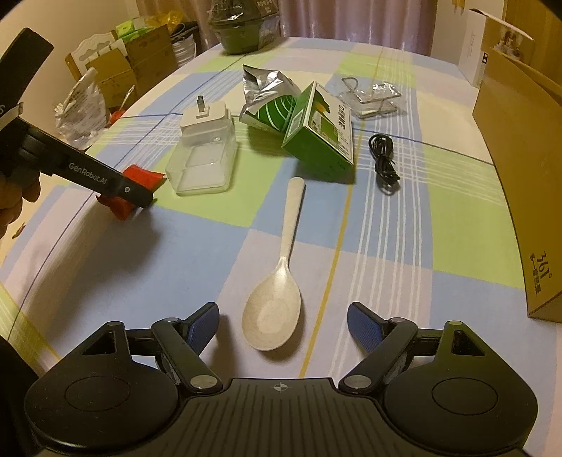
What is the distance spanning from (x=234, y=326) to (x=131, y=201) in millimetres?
138

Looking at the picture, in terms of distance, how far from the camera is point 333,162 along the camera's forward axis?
21.5 centimetres

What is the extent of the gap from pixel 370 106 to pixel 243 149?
0.546ft

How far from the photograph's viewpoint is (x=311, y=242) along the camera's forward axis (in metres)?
0.198

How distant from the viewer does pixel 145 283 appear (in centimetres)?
18.8

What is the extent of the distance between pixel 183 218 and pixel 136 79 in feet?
3.607

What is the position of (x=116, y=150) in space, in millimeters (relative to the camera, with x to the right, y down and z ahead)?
(-241, -137, 315)

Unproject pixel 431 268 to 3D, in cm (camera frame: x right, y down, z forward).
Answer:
(11.5, 1.9, 17.6)

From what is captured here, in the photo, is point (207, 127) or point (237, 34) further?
point (237, 34)

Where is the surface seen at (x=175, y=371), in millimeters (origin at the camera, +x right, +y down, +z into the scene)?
(-28, 35, 61)

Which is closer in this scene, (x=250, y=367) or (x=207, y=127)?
(x=250, y=367)

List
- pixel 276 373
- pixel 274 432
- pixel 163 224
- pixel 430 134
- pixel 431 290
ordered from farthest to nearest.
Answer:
pixel 430 134
pixel 163 224
pixel 431 290
pixel 276 373
pixel 274 432

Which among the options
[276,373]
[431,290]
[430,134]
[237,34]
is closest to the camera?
[276,373]

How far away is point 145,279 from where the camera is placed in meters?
0.190

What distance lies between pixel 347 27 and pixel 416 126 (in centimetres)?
133.2

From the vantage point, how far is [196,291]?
0.182 m

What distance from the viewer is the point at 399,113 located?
303 mm

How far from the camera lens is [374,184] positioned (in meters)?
0.229

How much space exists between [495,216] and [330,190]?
176 mm

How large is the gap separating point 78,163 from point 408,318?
0.240 meters

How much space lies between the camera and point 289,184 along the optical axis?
232 mm

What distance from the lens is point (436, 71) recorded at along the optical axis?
0.412 metres

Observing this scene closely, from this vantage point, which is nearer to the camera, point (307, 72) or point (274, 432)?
point (274, 432)
